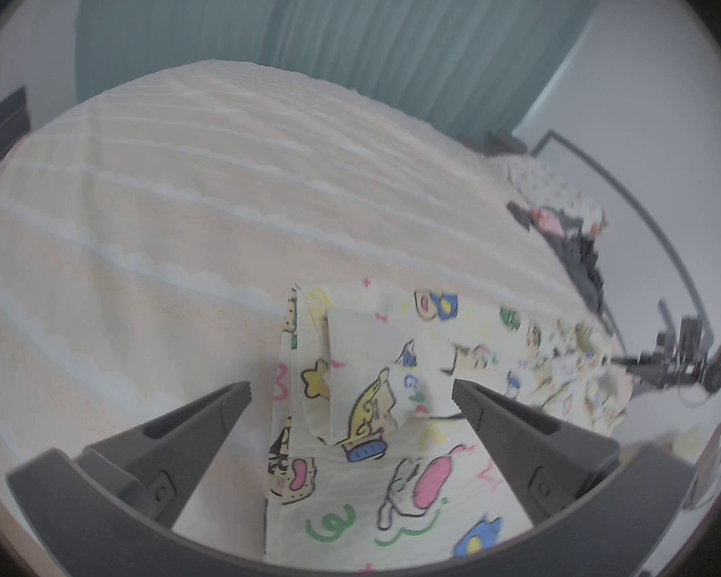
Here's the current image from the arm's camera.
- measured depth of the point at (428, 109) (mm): 1113
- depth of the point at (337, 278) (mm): 160
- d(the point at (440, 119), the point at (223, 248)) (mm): 1654
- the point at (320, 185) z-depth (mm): 219
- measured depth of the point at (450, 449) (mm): 99
